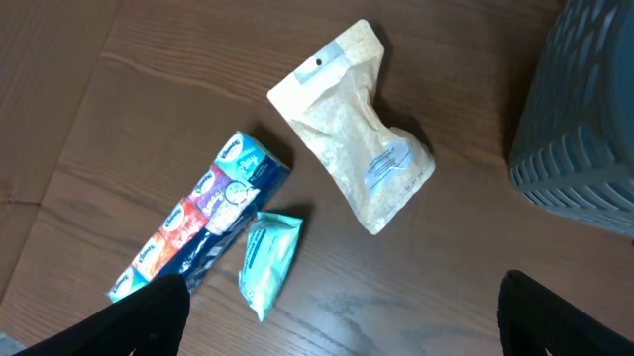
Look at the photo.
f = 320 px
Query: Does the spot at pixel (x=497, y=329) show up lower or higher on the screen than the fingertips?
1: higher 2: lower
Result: 2: lower
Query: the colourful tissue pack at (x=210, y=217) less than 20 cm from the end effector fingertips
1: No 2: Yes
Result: 1: No
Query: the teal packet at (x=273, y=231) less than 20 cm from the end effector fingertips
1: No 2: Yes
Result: 1: No
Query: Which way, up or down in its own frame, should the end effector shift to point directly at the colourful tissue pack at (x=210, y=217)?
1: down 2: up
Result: 1: down
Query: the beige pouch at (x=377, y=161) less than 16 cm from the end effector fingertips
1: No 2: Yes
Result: 1: No
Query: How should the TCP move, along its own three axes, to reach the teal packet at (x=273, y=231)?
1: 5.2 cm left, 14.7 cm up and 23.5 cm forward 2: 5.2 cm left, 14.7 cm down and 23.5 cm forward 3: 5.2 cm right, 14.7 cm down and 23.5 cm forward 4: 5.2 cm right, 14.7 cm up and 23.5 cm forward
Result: 2: 5.2 cm left, 14.7 cm down and 23.5 cm forward
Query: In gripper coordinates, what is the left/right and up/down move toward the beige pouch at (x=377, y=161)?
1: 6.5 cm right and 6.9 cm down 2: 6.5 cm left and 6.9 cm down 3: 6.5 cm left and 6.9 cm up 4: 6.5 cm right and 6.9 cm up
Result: 1: 6.5 cm right and 6.9 cm down
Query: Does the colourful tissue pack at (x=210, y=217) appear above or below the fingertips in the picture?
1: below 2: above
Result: 2: above
